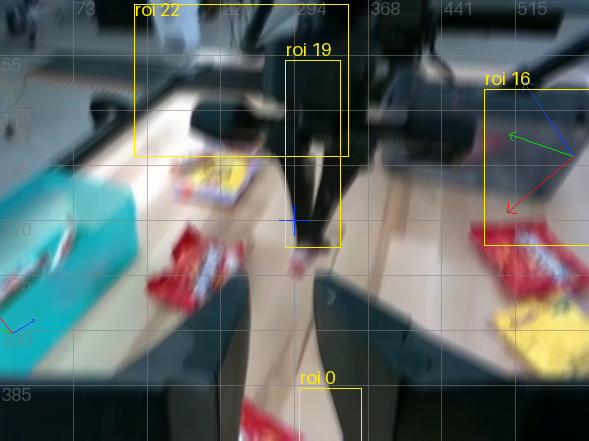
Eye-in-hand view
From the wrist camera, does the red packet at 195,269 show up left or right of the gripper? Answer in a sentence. Horizontally, the red packet at 195,269 is offset from the gripper to the left.
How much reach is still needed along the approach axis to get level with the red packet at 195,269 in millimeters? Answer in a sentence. In the pointing direction, the distance still to close between the jaws and the red packet at 195,269 is 230 millimetres.
